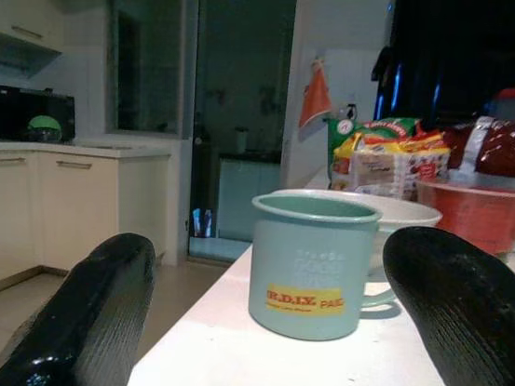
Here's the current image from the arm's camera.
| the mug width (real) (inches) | 3.0 |
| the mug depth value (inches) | 8.9 |
